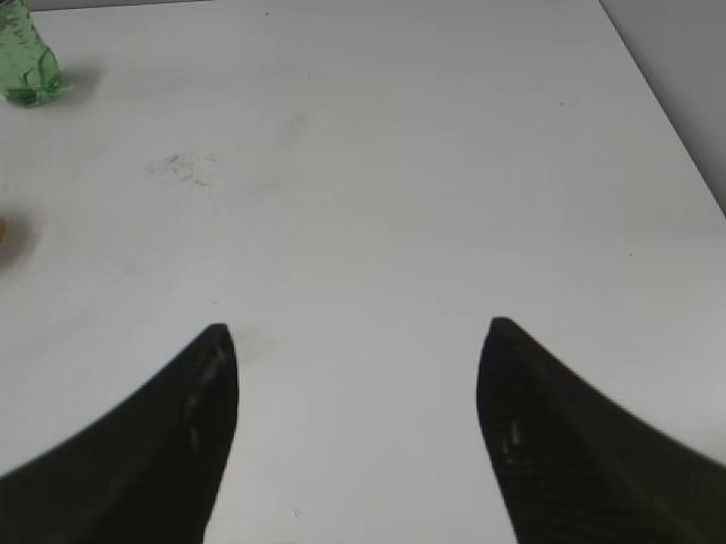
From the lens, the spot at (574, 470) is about 7.9 centimeters away.
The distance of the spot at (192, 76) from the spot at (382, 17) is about 21.3 centimeters.
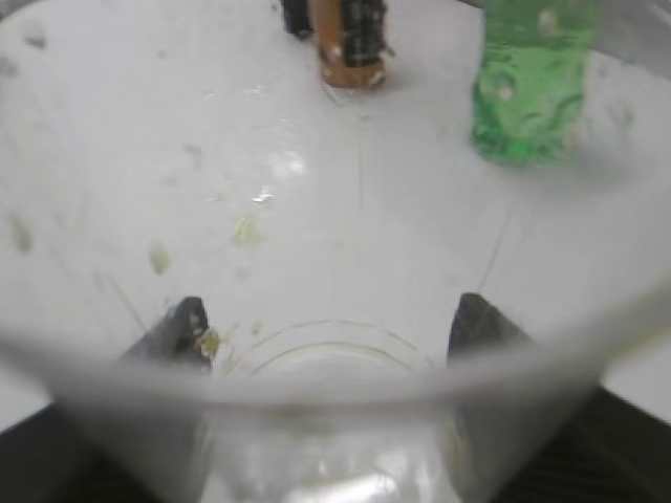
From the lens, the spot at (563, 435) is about 7.3 centimeters away.
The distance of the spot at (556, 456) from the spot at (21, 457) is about 7.1 centimeters.
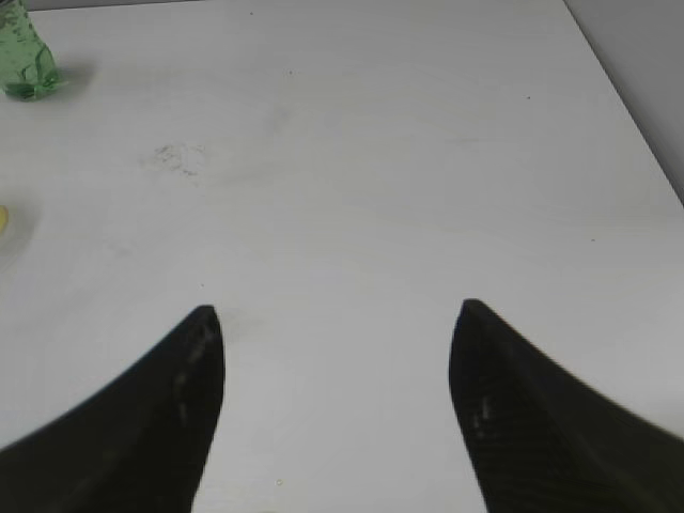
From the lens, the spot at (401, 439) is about 32.3 centimeters away.
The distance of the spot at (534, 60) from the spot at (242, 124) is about 30.7 centimeters.
